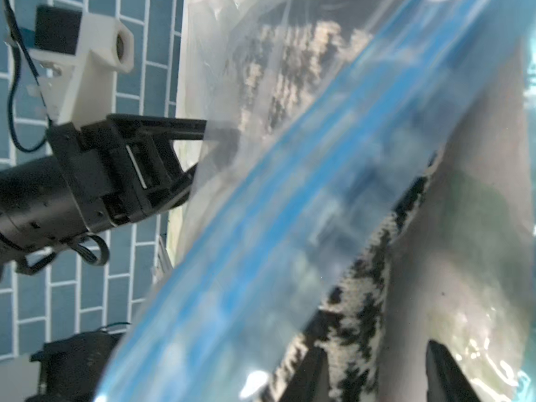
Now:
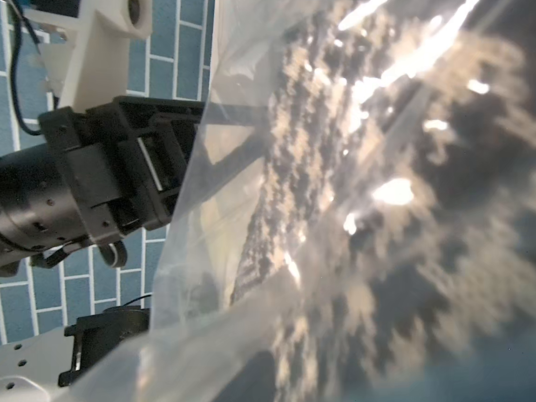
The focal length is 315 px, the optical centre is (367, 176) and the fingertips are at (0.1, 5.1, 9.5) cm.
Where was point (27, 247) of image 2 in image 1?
[22, 246]
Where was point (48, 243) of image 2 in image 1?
[40, 242]
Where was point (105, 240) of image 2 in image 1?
[98, 229]
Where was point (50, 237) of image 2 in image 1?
[43, 236]
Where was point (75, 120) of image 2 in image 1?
[76, 132]
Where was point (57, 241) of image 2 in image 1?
[49, 240]
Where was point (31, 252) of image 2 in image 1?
[24, 252]
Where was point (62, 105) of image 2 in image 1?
[64, 123]
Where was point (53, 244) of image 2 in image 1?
[44, 244]
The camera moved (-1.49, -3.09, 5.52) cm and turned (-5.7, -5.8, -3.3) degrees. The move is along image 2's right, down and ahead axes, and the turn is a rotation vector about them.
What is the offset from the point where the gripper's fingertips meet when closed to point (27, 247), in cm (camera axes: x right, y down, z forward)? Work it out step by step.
In image 1: (22, 246)
Lens distortion: small
Without the rotation = (22, 246) rotated by (5.7, 5.8, 3.3) degrees = (87, 192)
Parallax in x = 87 − 27 = 60 px
Pixels from centre = 87 − 367 = -280 px
Depth = (focal length × move right − pixels from centre × move ahead) ÷ parallax = (315 × (-1.49) − (-280) × 5.52) ÷ 60 = (-469.35 − (-1545.6)) ÷ 60 = 1076.25 ÷ 60 = 17.9 cm
Right of the camera ≈ -19.4 cm
Down from the camera ≈ 3.8 cm
From the fingertips = (right, down, depth) − fingertips = (-19.4, 3.8, 17.9) − (0.1, 5.1, 9.5) = (-19.5, -1.3, 8.4) cm
Between the fingers? no
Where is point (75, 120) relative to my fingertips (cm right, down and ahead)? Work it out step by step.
In image 1: (76, 132)
Lens distortion: small
Without the rotation = (76, 132) rotated by (5.7, 5.8, 3.3) degrees = (129, 90)
Parallax in x = 129 − 75 = 54 px
Pixels from centre = 129 − 367 = -238 px
Depth = (focal length × move right − pixels from centre × move ahead) ÷ parallax = (315 × (-1.49) − (-238) × 5.52) ÷ 54 = (-469.35 − (-1313.76)) ÷ 54 = 844.41 ÷ 54 = 15.6 cm
Right of the camera ≈ -14.5 cm
Down from the camera ≈ -2.6 cm
From the fingertips = (right, down, depth) − fingertips = (-14.5, -2.6, 15.6) − (0.1, 5.1, 9.5) = (-14.6, -7.7, 6.1) cm
Between the fingers? no
